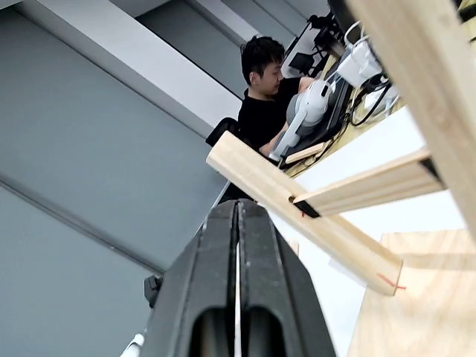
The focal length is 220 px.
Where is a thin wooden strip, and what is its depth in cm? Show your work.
Pixel: (255, 175)
Opposite edges: (214, 146), (397, 281)
Apparent span = sqrt((397 - 214)^2 + (281 - 146)^2) = 227 px
Physical span ≈ 21.2 cm
Depth = focal length * physical span / apparent span = 220 * 21.2 / 227 = 20.5 cm
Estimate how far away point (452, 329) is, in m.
0.15
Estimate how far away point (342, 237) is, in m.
0.21
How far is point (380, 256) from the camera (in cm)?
21.3
